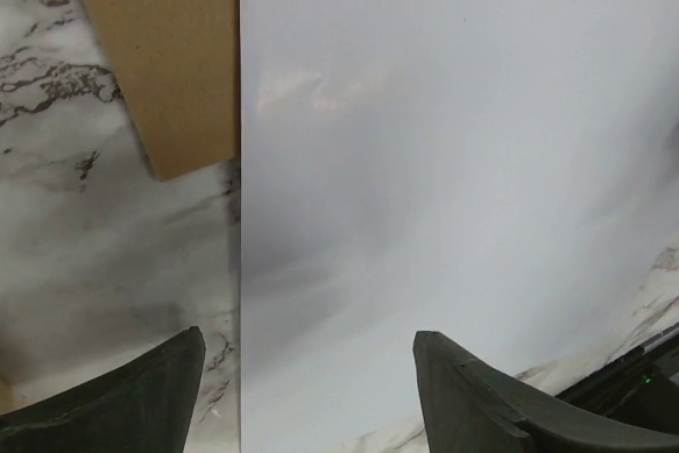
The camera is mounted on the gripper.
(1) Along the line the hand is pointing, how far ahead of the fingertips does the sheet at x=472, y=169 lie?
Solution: The sheet: 7 centimetres.
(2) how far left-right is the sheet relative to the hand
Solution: Roughly 6 centimetres right for the sheet.
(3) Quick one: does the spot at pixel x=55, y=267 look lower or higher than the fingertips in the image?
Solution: In the image, the spot at pixel x=55, y=267 appears higher than the fingertips.
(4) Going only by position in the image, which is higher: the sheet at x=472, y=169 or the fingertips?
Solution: The sheet at x=472, y=169 is higher in the image.
